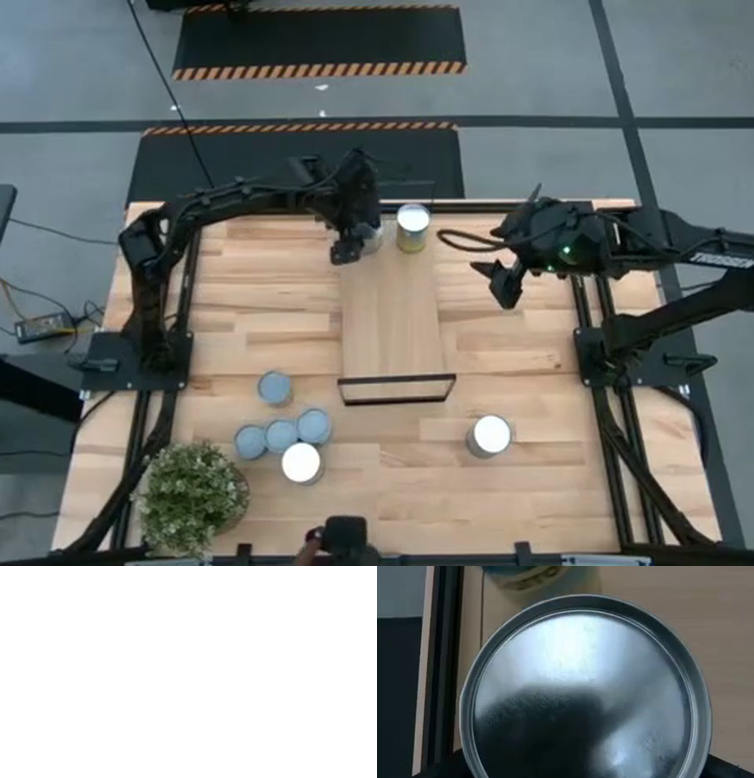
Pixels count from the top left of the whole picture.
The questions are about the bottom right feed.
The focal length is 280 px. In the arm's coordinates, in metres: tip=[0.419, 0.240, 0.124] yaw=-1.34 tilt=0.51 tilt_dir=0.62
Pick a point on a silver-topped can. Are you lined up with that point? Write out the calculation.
Silver-topped can: at (585, 716)
Where the gripper would land: (583, 748)
Gap right in the picture ≈ 0.004 m
Gap up in the picture ≈ 0.010 m
Picture right, in the arm's axes = (cos(yaw), sin(yaw)) = (cos(-1.34), sin(-1.34)) = (0.229, -0.973)
Picture up, in the arm's axes = (-sin(yaw), cos(yaw)) = (0.973, 0.229)
Move = gap right * picture right + gap up * picture up = 0.004 * (0.229, -0.973) + 0.010 * (0.973, 0.229) = (0.011, -0.002) m
Goal = tip + move = (0.419, 0.240) + (0.011, -0.002) = (0.430, 0.238) m
Length of the move = sqrt(0.011^2 + (-0.002)^2) = 0.011 m
Lined up (within 0.02 m)? 0.011 < 0.02, so yes
